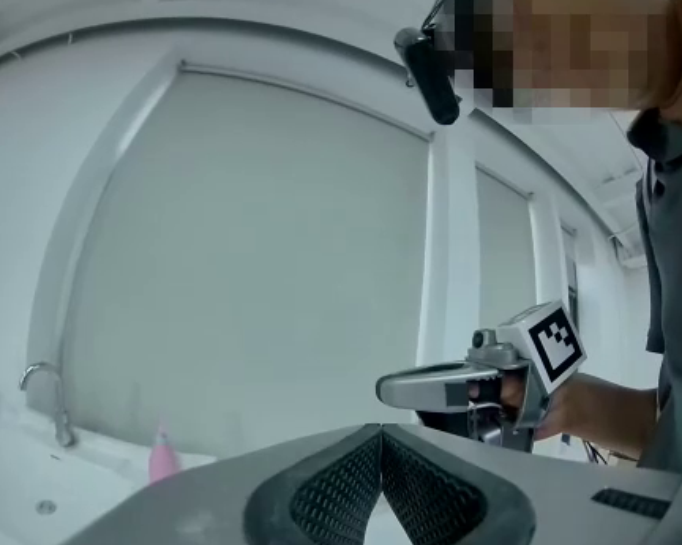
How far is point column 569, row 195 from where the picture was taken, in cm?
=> Roughly 157.5 cm
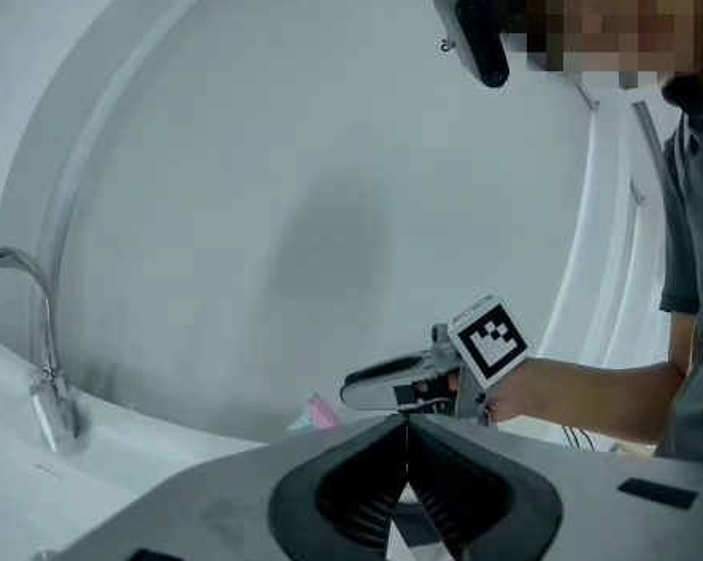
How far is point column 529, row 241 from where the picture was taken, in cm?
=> Roughly 68.0 cm
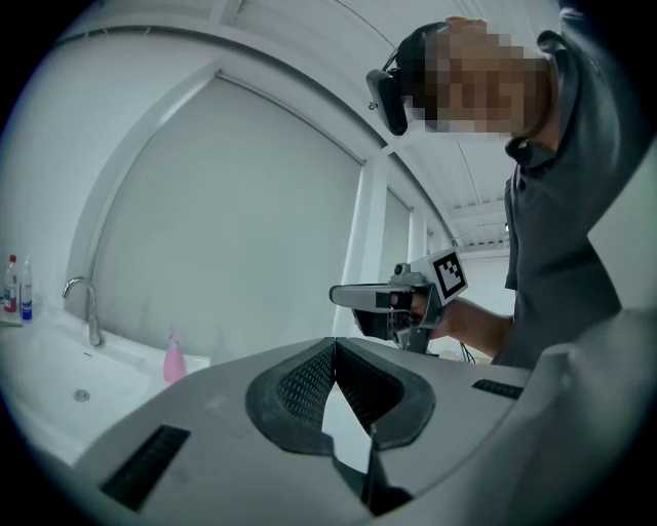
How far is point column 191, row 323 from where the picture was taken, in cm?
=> Roughly 59.9 cm
